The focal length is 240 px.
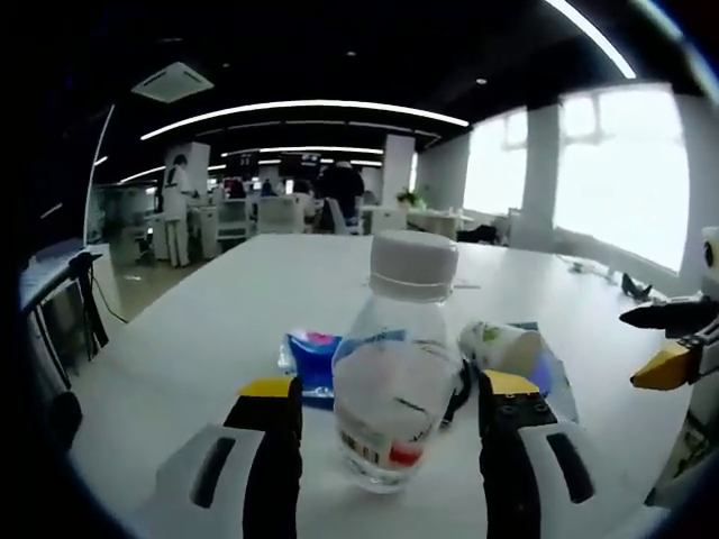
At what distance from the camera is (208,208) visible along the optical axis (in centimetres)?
252.6

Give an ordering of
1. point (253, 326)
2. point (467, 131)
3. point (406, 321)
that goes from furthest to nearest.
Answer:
point (467, 131) > point (253, 326) > point (406, 321)

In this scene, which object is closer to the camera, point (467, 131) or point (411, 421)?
point (411, 421)

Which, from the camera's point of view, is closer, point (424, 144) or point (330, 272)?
point (330, 272)

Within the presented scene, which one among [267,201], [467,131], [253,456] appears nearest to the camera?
[253,456]

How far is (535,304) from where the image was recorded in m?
0.474

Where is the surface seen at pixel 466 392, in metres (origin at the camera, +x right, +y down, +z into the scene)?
(0.088, 0.125, 0.224)

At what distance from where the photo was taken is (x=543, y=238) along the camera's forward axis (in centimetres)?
140.2

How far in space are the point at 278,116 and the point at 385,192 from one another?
320.1 cm

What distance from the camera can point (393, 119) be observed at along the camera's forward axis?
451.2cm

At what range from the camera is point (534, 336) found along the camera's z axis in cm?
20.7

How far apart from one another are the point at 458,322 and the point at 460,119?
450.1 cm

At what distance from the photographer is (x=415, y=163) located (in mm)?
6038

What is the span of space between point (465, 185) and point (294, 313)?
470.9 centimetres

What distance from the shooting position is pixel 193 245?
8.685ft

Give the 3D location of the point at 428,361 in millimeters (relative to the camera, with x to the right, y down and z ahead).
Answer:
(16, 31, 82)

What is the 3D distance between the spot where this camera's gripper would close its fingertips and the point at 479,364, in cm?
15.7

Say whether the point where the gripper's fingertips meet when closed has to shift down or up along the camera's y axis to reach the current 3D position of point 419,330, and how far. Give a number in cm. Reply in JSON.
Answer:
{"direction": "up", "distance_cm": 3.1}

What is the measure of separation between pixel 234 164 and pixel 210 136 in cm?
290.4

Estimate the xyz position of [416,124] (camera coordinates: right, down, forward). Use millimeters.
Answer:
(732, -3483, 4652)

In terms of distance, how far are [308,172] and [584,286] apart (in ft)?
11.022

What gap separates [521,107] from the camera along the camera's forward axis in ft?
8.021

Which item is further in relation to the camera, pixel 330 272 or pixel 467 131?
pixel 467 131

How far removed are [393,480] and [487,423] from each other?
78 millimetres

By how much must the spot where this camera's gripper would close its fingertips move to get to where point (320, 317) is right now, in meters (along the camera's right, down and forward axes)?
(-0.098, 0.015, 0.241)

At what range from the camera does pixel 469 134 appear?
13.192 feet

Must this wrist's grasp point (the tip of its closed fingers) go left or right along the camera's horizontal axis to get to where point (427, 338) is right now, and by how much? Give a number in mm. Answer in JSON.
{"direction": "right", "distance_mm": 18}
